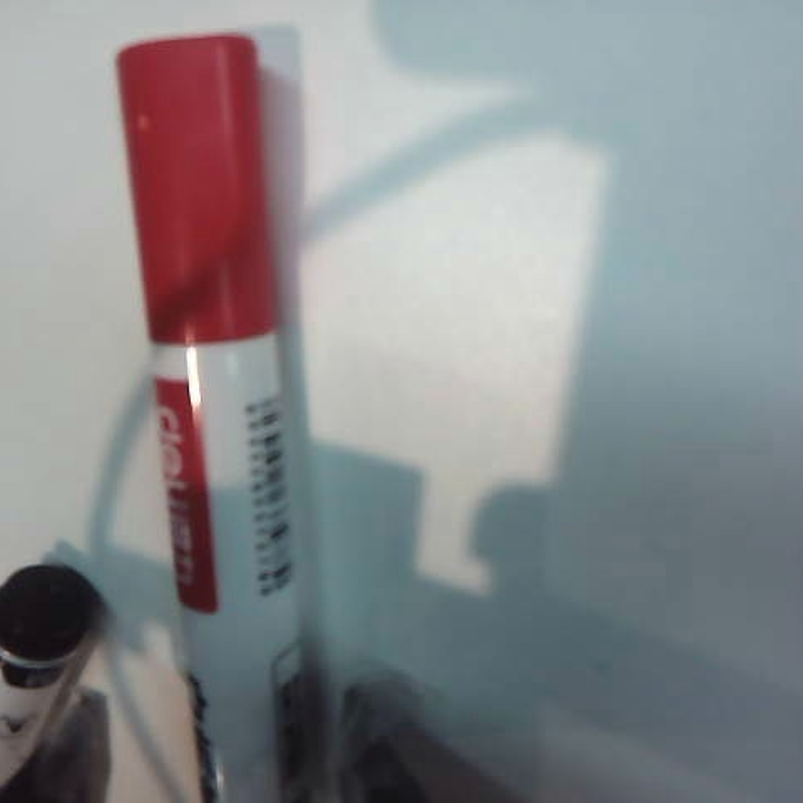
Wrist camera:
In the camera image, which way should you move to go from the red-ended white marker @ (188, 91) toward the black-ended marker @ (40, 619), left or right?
Left
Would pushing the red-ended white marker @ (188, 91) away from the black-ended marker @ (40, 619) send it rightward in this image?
Yes
